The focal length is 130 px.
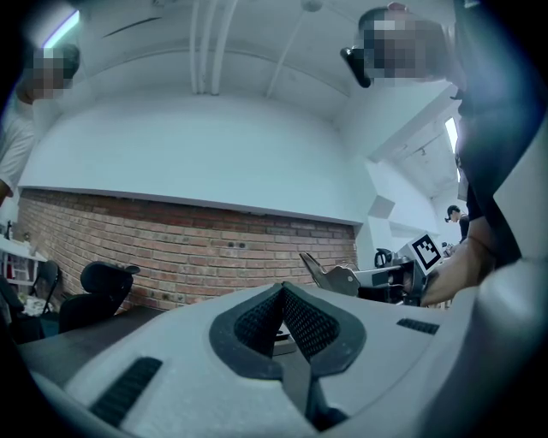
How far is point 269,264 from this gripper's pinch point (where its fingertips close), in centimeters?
75.0

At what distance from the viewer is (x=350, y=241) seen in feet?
3.674

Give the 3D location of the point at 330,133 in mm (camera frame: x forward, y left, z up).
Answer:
(1453, -713, 1119)

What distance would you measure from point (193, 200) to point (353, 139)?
5.900ft

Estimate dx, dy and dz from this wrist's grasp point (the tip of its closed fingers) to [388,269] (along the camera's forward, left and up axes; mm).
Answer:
(57, -179, -33)

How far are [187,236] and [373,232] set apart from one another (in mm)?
1453

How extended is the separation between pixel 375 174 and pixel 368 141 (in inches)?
16.01

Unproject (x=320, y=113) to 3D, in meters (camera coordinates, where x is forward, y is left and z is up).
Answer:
(1.540, -0.660, 1.557)

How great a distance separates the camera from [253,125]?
1025 millimetres

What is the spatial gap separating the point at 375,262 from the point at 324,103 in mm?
2040

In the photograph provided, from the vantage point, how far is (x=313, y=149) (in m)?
1.181

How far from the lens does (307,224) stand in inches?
40.12

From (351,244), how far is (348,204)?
1.259ft

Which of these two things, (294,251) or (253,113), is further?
(253,113)

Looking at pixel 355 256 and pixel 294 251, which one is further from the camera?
pixel 355 256

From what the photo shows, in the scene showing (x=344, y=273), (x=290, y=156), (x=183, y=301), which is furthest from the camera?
(x=290, y=156)

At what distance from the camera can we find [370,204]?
1.008 metres

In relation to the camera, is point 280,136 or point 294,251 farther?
point 280,136

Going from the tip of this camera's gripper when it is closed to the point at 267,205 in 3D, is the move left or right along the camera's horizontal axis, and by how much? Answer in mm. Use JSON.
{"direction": "left", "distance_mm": 60}

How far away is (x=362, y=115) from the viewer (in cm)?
114.3

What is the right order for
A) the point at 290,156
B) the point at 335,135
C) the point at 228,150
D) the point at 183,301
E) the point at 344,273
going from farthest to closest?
the point at 335,135
the point at 290,156
the point at 228,150
the point at 183,301
the point at 344,273

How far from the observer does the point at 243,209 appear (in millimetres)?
794

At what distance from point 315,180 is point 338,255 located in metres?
0.672

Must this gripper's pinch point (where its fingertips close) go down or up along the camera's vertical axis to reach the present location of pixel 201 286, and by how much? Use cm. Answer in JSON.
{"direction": "down", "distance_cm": 34.0}

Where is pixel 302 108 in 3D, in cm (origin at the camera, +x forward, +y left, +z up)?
(148.5, -37.9, 156.9)

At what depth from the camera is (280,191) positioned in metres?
0.874

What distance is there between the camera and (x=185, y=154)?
2.373ft
